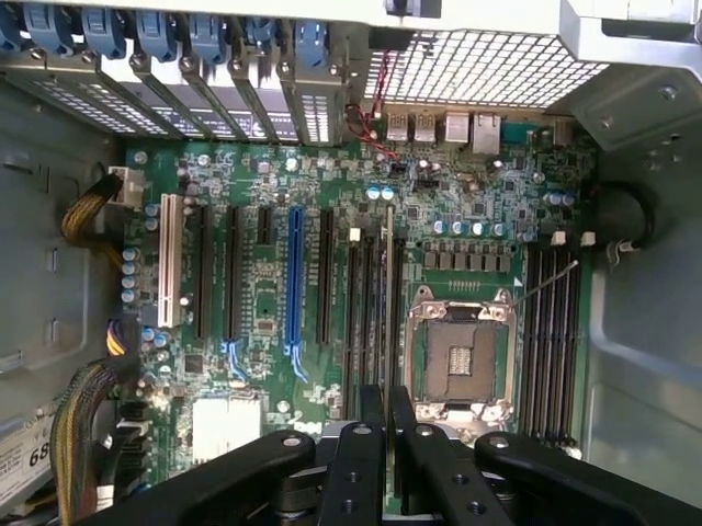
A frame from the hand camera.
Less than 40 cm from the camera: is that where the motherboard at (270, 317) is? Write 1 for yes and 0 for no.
1
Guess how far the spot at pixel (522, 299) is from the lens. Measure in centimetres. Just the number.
29.8
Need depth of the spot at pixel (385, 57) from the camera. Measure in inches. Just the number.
7.8
